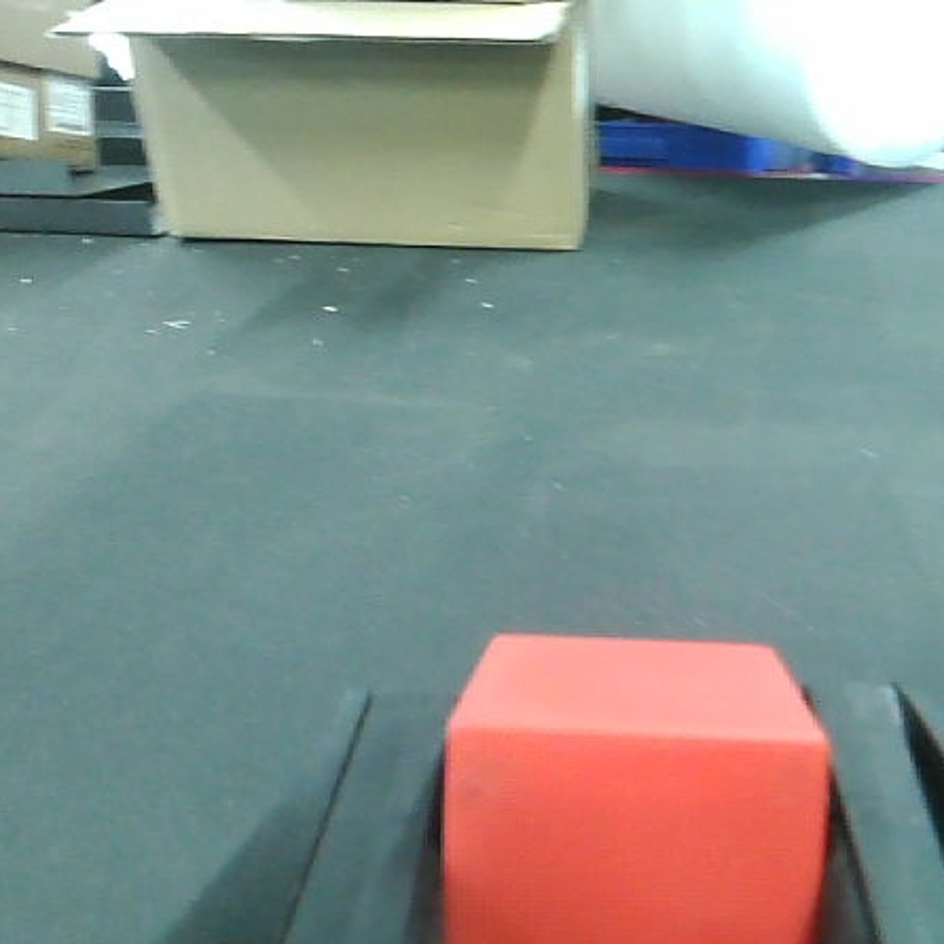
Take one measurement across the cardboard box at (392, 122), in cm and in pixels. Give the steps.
Physical size ~ 45.0 cm
Opposite edges: (143, 119), (590, 126)
Size in the image = sqrt((590 - 143)**2 + (126 - 119)**2) = 447 px
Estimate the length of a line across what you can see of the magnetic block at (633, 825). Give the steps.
Physical size ~ 3.3 cm
Opposite edges: (445, 825), (826, 825)
Size in the image = 826 - 445 = 381 px
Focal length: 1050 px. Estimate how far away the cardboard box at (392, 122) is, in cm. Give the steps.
Depth = focal length * physical size / size in the image = 1050 * 45.0 / 447 = 105.7 cm
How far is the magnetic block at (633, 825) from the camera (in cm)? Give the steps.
Depth = focal length * physical size / size in the image = 1050 * 3.3 / 381 = 9.1 cm
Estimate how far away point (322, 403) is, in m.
0.809
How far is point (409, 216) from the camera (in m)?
1.116
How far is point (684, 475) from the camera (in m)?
0.708
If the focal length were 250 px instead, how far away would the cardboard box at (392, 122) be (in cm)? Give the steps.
Depth = focal length * physical size / size in the image = 250 * 45.0 / 447 = 25.2 cm
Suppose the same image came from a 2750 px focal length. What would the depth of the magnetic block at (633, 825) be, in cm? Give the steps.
Depth = focal length * physical size / size in the image = 2750 * 3.3 / 381 = 23.8 cm
